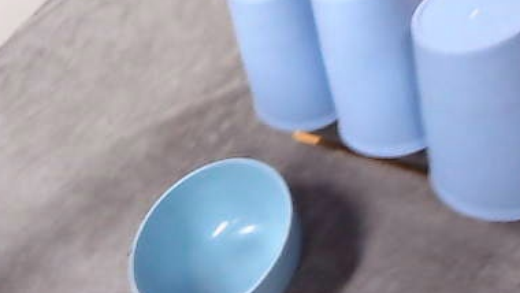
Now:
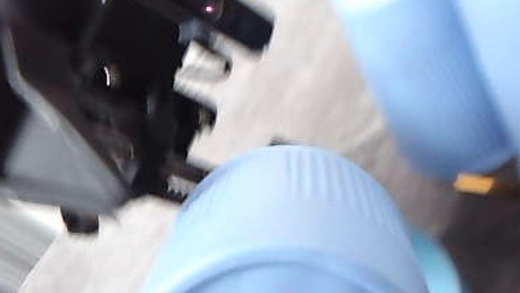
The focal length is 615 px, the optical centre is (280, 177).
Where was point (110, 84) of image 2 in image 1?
moved
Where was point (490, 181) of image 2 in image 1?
[318, 137]
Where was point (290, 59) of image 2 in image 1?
[161, 11]
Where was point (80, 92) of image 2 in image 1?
moved
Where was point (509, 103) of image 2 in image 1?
[338, 84]
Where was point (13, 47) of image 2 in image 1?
moved
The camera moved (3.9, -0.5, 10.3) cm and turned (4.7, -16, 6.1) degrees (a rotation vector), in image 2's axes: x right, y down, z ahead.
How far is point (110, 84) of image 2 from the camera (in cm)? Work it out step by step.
Match in image 1: it moved, so can't triangulate
Depth ≈ 24.5 cm
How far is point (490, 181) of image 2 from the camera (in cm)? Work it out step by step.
Match in image 1: (318, 137)
Lens distortion: small
With the camera's turn undone = (318, 137) rotated by (-4.7, 16, -6.1) degrees = (496, 173)
Disparity in y = 173 - 181 = -8 px, too small to triangulate
Depth ≈ 35.6 cm
